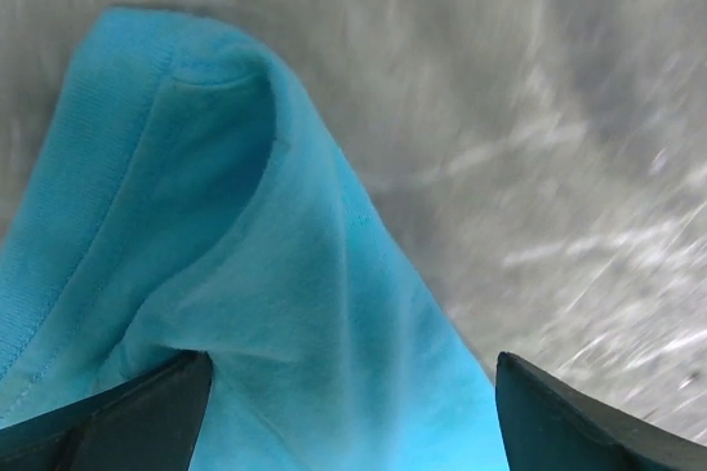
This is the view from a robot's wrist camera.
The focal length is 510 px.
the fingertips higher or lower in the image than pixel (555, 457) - Higher.
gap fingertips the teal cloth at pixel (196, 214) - 5.9 cm.
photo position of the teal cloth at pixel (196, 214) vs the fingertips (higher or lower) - Higher.
